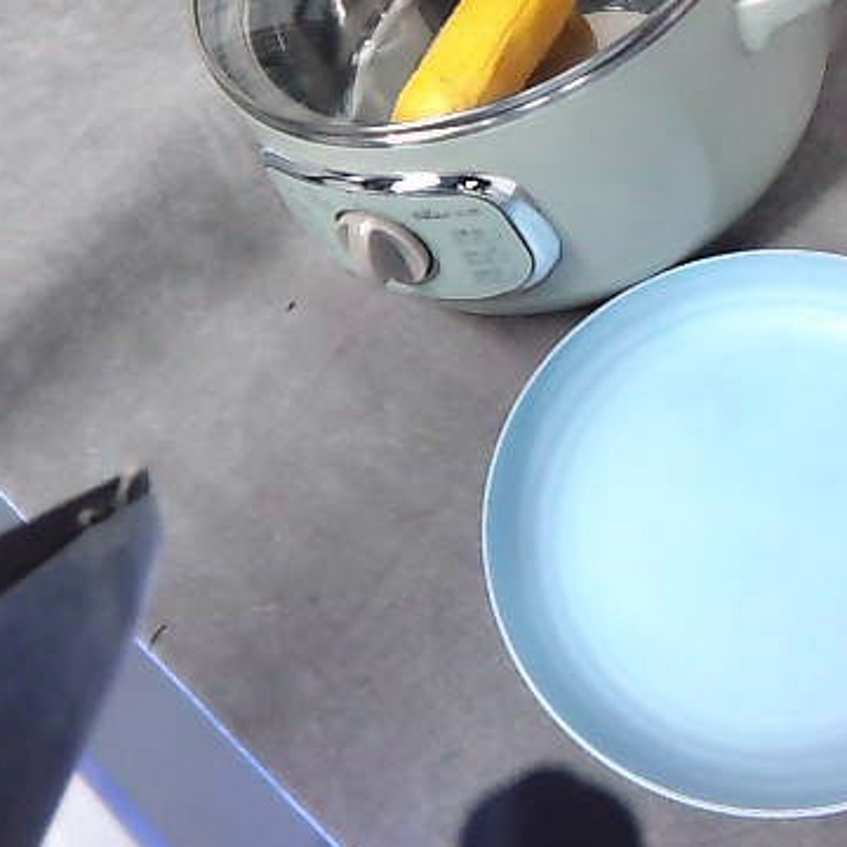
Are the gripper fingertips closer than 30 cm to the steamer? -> yes
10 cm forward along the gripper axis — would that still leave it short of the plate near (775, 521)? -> yes
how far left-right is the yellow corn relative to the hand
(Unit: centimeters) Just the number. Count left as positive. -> 1.8
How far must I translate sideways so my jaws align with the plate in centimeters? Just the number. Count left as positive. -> -8.6
